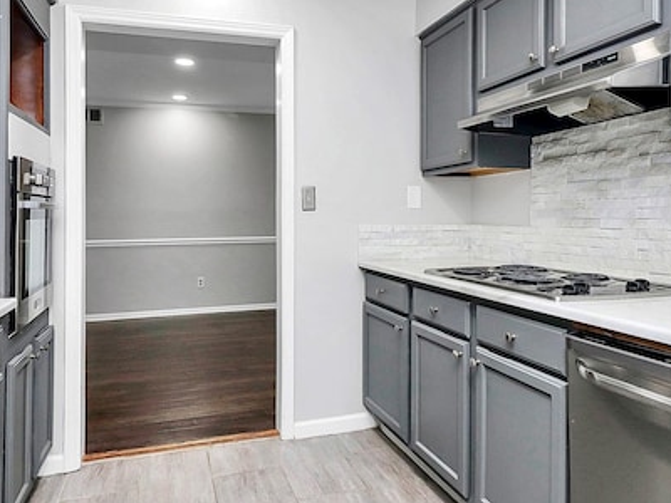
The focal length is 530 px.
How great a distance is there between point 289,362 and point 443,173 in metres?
1.31

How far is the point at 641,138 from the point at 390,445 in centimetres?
184

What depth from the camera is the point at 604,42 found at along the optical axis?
179cm

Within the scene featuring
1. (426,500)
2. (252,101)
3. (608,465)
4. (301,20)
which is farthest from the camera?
(252,101)

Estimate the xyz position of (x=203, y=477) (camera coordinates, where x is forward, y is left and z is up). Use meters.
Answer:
(2.45, 0.60, -1.01)

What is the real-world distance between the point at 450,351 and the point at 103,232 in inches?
191

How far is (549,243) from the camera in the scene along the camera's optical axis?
253 cm

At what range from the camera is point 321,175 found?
9.34 ft

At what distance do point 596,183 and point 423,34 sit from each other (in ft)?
4.19

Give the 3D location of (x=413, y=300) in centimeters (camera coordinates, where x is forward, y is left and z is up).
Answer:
(241, -34, -22)

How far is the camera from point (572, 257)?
2396 millimetres

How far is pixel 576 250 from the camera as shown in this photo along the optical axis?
2383 mm

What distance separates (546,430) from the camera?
1626 millimetres

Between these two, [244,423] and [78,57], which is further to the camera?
[244,423]

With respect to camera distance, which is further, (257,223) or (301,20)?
(257,223)

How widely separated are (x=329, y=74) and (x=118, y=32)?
1.10 metres

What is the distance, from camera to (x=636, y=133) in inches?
80.6

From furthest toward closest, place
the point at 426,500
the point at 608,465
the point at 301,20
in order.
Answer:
the point at 301,20
the point at 426,500
the point at 608,465

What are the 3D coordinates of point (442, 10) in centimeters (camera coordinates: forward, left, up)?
(272, -55, 125)

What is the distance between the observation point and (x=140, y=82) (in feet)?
16.4

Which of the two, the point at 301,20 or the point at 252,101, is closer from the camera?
the point at 301,20

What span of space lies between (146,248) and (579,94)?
17.1 ft

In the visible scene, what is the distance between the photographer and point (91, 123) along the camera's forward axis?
18.9 feet
